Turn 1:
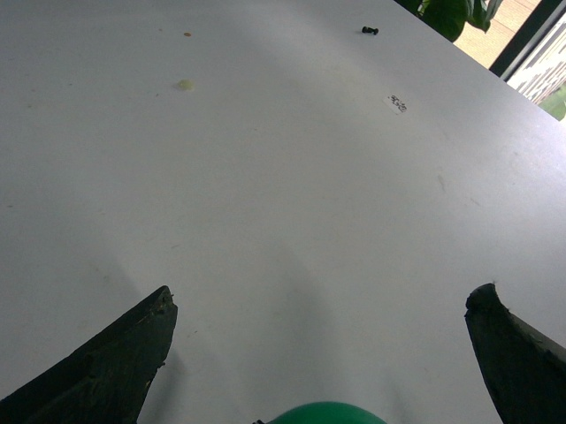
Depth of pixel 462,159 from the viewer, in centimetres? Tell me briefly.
About 24.8 cm.
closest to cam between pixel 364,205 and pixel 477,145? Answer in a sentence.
The nearer one is pixel 364,205.
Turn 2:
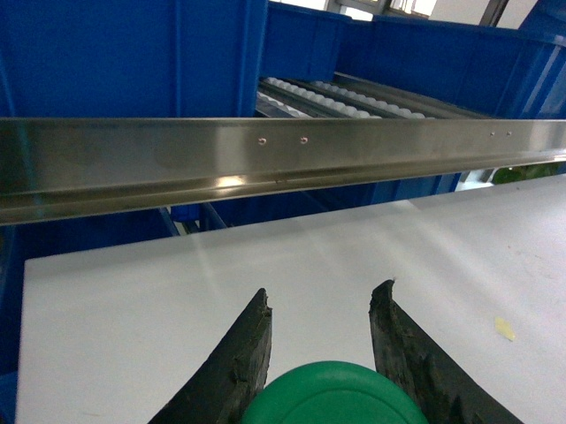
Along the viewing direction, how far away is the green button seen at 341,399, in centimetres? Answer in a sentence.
It's 6.6 cm away.
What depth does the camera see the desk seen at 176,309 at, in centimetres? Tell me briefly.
Somewhere near 37.8 cm.
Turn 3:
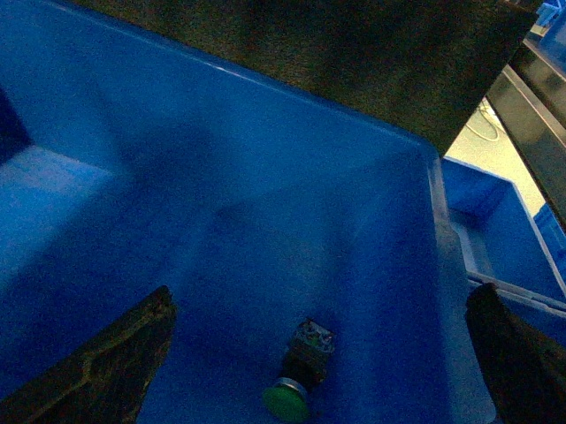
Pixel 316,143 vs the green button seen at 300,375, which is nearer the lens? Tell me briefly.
Going with the green button seen at 300,375.
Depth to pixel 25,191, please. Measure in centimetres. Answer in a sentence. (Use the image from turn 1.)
It's roughly 14.8 cm from the lens.
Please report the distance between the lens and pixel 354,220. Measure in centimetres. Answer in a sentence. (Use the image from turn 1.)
That's 18.7 cm.
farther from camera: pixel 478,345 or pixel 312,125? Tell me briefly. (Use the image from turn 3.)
Pixel 312,125, I'd say.
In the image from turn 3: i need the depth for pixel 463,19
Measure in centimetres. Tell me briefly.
About 25.4 cm from the camera.
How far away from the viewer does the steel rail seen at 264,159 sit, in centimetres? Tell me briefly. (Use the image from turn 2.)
About 39.1 cm from the camera.
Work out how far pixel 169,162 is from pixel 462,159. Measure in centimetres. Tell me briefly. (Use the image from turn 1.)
About 19.5 cm, straight-line.
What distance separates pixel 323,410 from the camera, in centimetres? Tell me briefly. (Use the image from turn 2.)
Around 6.5 cm.
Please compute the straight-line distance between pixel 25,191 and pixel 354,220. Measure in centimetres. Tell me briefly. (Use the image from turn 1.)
Best guess: 15.2 cm.
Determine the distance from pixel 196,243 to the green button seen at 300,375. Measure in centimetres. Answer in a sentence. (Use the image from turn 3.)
My estimate is 16.7 cm.
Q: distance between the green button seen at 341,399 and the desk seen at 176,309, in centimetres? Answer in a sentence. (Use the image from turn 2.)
That's roughly 34.4 cm.
